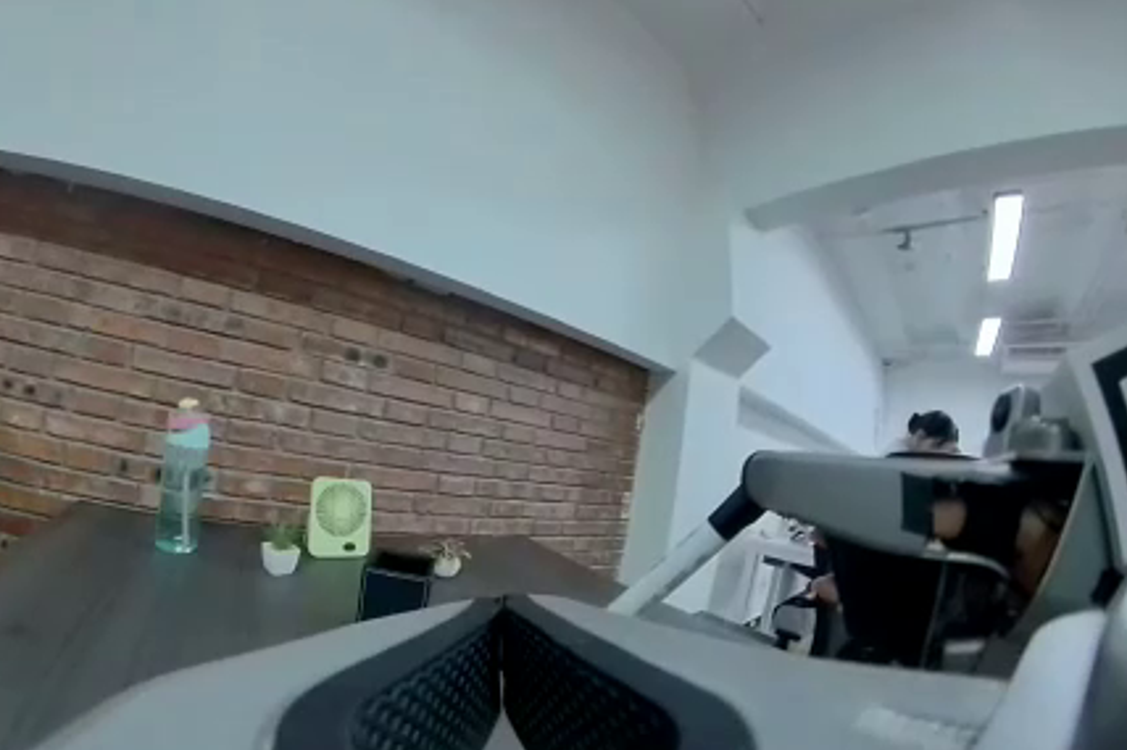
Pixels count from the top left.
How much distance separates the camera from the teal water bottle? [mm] 586
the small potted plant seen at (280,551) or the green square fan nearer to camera small potted plant
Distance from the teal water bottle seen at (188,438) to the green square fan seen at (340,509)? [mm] 339
